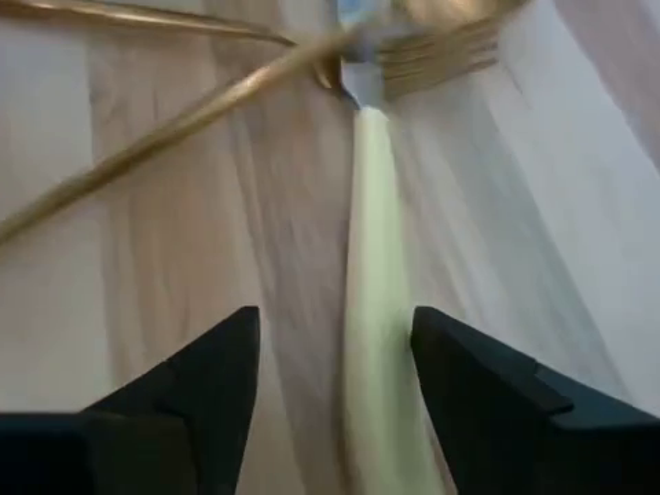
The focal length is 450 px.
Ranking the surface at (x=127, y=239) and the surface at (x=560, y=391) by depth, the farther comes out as the surface at (x=127, y=239).
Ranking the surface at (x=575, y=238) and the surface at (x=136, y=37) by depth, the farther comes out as the surface at (x=136, y=37).
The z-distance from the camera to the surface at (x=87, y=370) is 10.9 centimetres.
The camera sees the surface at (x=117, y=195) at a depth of 12.7 centimetres.
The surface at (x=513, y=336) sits 11.7 centimetres from the camera.
